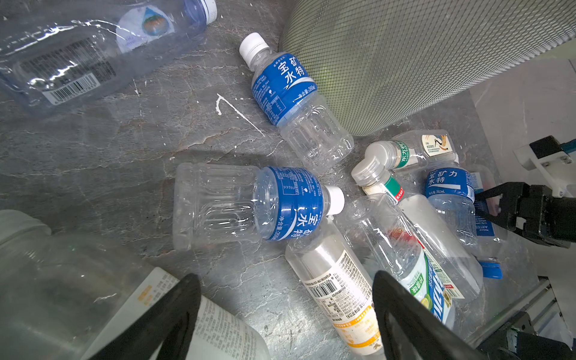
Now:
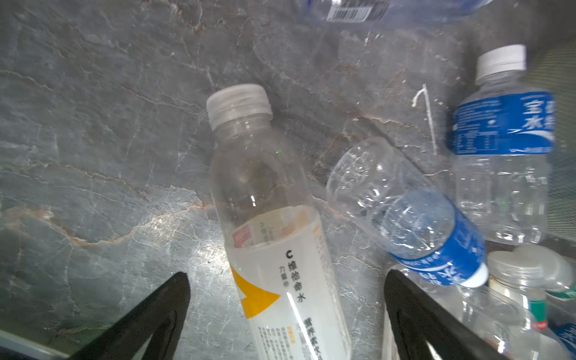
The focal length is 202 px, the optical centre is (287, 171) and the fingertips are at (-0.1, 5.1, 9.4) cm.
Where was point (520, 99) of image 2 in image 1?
[274, 66]
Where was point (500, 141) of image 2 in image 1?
[283, 100]
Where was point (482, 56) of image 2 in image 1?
[240, 52]
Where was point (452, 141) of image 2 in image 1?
[272, 117]
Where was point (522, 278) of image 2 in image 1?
[372, 173]
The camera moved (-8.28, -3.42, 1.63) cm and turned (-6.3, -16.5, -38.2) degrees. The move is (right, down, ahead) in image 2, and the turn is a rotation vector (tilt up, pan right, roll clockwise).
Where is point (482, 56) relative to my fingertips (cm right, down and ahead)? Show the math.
In image 1: (240, 52)
Lens distortion: small, but non-square pixels can throw off triangulation
Depth ≈ 19.1 cm
Right of the camera ≈ 18.4 cm
Down from the camera ≈ -10.1 cm
Offset = (right, down, depth) − fingertips = (18.4, -10.1, 19.1) − (-0.1, 5.1, 9.4) = (18.5, -15.2, 9.7) cm
Between the fingers? no
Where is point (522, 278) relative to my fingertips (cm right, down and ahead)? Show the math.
In image 1: (372, 173)
Lens distortion: small
Without the rotation = (372, 173) rotated by (6.3, 16.5, 38.2) degrees = (429, 232)
Disparity in x = 429 − 522 = -93 px
Pixels from centre = 429 − 287 = 142 px
Depth = (focal length × move right − pixels from centre × move ahead) ÷ disparity = (202 × (-8.28) − 142 × 1.63) ÷ (-93) = (-1672.56 − 231.46) ÷ (-93) = -1904.02 ÷ (-93) = 20.5 cm
Right of the camera ≈ 23.8 cm
Down from the camera ≈ 10.2 cm
Offset = (right, down, depth) − fingertips = (23.8, 10.2, 20.5) − (-0.1, 5.1, 9.4) = (23.9, 5.1, 11.1) cm
Between the fingers? no
